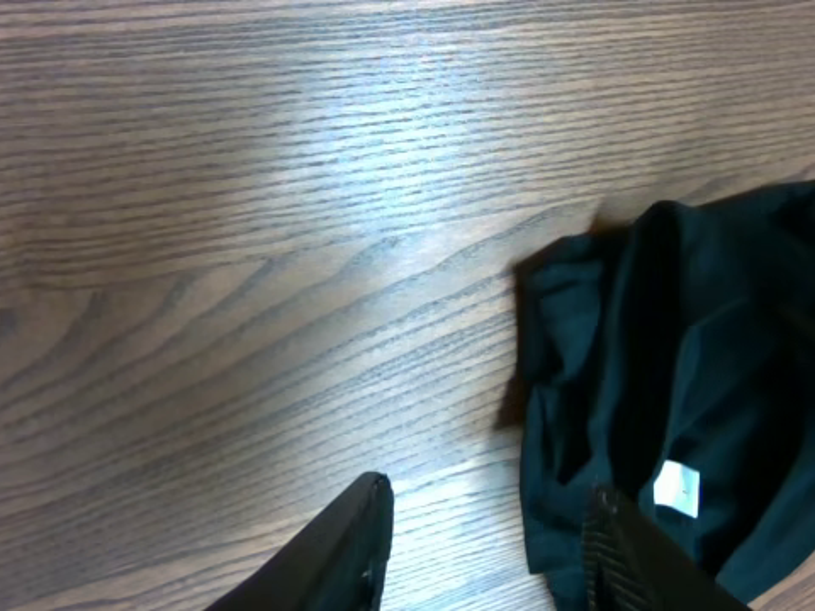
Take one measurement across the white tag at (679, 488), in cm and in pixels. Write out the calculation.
Real size ≈ 2.0 cm
Edge pixels: (672, 507), (688, 468)
Size in pixels = √((688 − 672)² + (507 − 468)²) = 42 px
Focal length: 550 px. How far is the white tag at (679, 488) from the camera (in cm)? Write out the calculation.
Depth = focal length × real size ÷ size in pixels = 550 × 2.0 ÷ 42 = 26.2 cm
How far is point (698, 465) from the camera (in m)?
0.26
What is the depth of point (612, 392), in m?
0.25
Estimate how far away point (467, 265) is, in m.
0.26
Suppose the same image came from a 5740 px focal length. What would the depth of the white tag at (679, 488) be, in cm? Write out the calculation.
Depth = focal length × real size ÷ size in pixels = 5740 × 2.0 ÷ 42 = 273.3 cm
